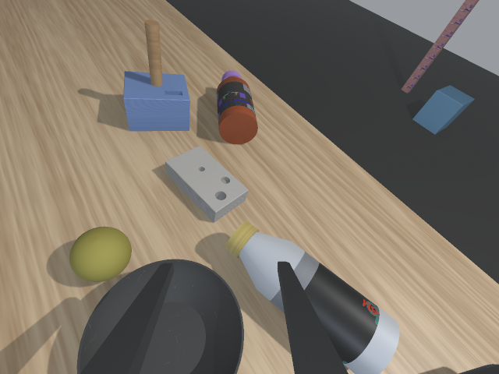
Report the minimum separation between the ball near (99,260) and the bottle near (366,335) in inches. approximately 2.9 in
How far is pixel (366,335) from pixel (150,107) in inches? approximately 11.5 in
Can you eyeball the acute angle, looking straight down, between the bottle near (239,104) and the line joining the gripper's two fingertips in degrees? approximately 84 deg
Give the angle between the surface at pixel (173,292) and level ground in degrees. approximately 44 deg
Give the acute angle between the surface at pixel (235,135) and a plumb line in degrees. approximately 0 deg
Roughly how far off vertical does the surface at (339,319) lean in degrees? approximately 60 deg
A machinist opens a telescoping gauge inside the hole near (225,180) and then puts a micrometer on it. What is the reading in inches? approximately 0.4 in
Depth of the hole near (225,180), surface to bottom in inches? approximately 0.2 in
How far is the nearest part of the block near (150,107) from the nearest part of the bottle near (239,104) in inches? approximately 1.4 in
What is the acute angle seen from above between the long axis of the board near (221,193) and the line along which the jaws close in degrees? approximately 45 deg
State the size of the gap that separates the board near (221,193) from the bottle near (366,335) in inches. approximately 1.1 in
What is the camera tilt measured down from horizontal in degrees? approximately 49 deg
